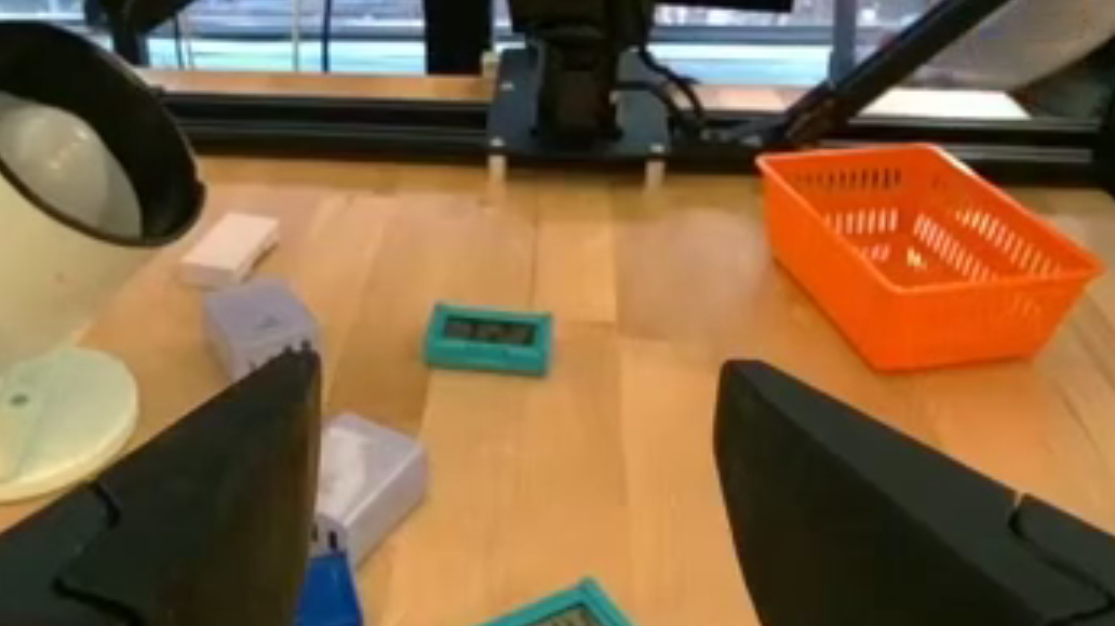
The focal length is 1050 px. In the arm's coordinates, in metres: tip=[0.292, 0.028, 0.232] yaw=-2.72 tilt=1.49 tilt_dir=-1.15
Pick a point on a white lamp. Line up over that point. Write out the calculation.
White lamp: pixel (30, 192)
Going straight down, the gripper lands: below the picture
Offset right in the picture ~ -0.148 m
Offset up in the picture ~ 0.249 m
Picture right, in the arm's axes = (cos(yaw), sin(yaw)) = (cos(-2.72), sin(-2.72)) = (-0.912, -0.409)
Picture up, in the arm's axes = (-sin(yaw), cos(yaw)) = (0.409, -0.912)
Move = offset right * picture right + offset up * picture up = -0.148 * (-0.912, -0.409) + 0.249 * (0.409, -0.912) = (0.237, -0.167) m
Target = tip + move = (0.292, 0.028) + (0.237, -0.167) = (0.529, -0.139) m
Length of the move = sqrt(0.237**2 + (-0.167)**2) = 0.290 m
Lined up before the move (within 0.02 m)? 0.290 >= 0.02, so no
